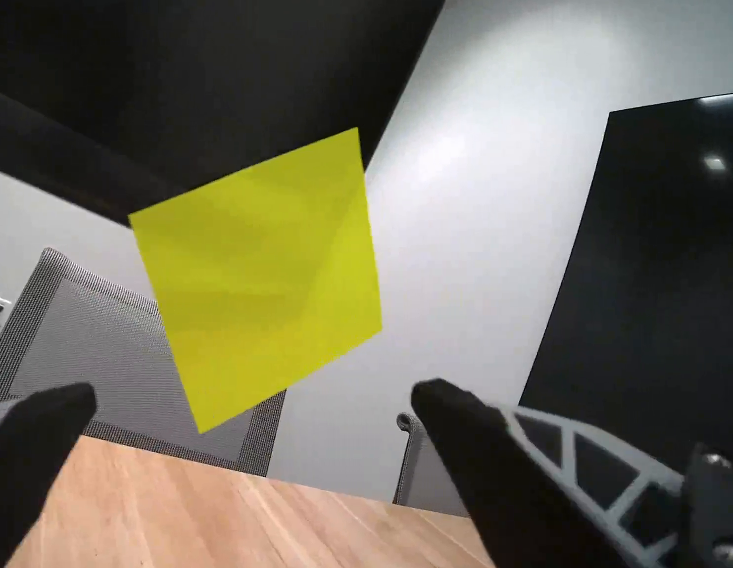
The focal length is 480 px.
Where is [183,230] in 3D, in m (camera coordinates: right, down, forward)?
(-0.045, -0.013, 0.115)

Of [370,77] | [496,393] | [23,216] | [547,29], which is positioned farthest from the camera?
[547,29]

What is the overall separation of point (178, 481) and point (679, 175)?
1.357 meters

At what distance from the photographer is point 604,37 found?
179.6cm

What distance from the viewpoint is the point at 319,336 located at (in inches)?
6.26

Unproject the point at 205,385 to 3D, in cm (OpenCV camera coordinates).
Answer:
(-4.5, 3.0, 13.4)

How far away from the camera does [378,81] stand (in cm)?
14.7

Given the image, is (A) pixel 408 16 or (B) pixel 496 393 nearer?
(A) pixel 408 16

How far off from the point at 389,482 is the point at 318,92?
184.7cm

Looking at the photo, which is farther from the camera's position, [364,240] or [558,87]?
[558,87]

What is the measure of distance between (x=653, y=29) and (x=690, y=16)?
14.2 centimetres

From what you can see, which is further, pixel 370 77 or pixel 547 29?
pixel 547 29

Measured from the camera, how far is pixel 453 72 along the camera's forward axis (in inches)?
98.97

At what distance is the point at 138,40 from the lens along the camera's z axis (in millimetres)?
91

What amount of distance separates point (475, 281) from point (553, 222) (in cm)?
34.0

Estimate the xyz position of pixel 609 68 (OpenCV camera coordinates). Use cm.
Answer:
(88.2, -75.7, 173.0)

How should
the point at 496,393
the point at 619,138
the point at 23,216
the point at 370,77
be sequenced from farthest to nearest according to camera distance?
the point at 23,216 → the point at 496,393 → the point at 619,138 → the point at 370,77

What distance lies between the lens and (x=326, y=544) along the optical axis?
54.1 cm

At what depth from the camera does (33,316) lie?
59.8 cm

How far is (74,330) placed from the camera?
24.82 inches

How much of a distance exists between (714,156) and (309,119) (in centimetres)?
141.4

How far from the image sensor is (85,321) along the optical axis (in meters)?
0.640

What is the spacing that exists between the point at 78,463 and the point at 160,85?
46.5 centimetres
